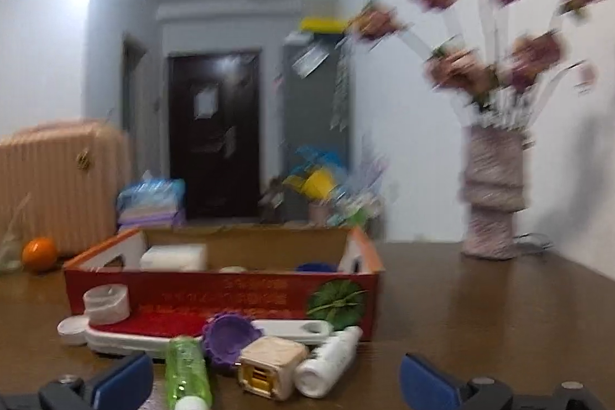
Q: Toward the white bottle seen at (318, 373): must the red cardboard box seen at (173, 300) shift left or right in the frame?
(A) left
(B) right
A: B
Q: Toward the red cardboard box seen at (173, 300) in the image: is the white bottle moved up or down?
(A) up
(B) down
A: A
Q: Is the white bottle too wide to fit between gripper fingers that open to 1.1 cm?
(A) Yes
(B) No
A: A
